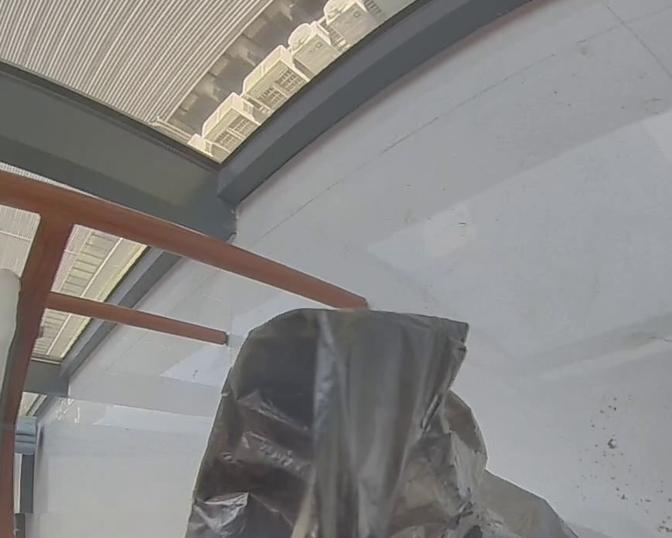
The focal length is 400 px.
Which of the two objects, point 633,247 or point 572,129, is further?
point 572,129

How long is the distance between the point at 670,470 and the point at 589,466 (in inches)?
2.95

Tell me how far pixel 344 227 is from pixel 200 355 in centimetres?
42.4

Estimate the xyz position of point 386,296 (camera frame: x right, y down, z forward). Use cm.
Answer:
(6.7, 3.5, 54.6)

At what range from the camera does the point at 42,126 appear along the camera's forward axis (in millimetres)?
622

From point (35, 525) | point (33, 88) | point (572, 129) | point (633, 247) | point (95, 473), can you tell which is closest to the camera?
point (633, 247)

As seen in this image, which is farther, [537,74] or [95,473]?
[95,473]

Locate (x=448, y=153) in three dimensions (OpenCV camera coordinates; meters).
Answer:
(0.155, -0.166, 0.570)

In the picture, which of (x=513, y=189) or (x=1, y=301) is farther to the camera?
(x=513, y=189)

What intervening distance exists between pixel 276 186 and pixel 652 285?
26.93 inches

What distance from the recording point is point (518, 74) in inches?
21.39

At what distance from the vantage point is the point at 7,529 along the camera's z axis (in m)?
0.235

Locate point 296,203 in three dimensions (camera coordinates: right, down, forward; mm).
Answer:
(-72, -124, 774)

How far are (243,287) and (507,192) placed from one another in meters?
0.518

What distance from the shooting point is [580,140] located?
0.445m

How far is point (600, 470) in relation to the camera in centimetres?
29.4

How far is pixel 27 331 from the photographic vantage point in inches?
12.39

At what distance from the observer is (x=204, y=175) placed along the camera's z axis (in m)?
0.877

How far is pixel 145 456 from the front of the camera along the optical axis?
877mm

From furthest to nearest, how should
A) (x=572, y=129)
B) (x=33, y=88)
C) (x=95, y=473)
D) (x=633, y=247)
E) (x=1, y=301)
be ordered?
(x=95, y=473), (x=33, y=88), (x=572, y=129), (x=633, y=247), (x=1, y=301)

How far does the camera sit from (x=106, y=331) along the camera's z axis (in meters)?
1.358

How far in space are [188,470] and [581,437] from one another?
0.738 metres

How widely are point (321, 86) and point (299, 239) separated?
29.4 centimetres
